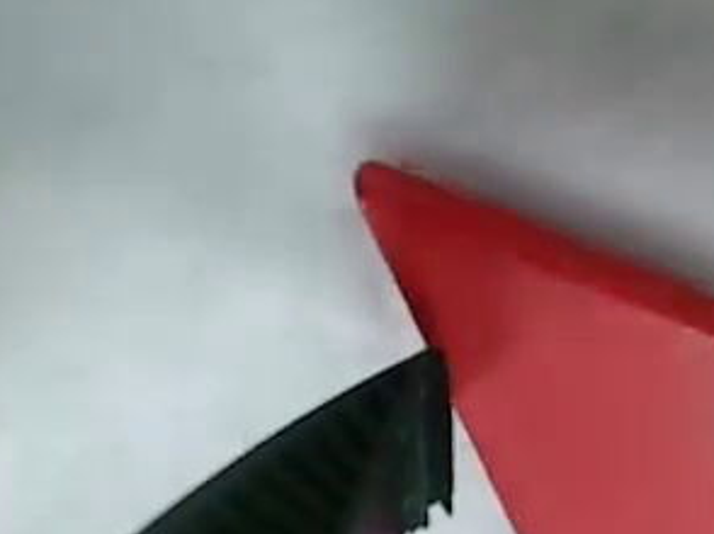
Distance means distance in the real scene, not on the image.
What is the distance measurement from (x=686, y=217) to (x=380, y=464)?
0.055 metres

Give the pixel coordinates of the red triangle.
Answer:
(639, 462)

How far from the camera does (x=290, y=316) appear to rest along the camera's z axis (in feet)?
0.465

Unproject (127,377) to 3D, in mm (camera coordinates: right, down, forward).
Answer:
(-29, 14, 146)

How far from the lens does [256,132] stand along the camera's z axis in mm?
129

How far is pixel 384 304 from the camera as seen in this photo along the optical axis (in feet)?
0.468

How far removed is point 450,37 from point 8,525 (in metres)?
0.091

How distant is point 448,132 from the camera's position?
0.131 metres

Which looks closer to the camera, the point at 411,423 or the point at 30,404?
the point at 411,423

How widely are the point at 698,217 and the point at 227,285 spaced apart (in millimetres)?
60

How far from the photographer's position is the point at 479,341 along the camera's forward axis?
0.130 meters

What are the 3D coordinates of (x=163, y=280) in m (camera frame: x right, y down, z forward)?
(-0.024, 0.002, 0.139)

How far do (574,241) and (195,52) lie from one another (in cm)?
5.1

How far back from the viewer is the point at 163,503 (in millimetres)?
155

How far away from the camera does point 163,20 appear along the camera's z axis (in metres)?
0.123

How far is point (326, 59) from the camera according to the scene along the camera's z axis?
12.5cm
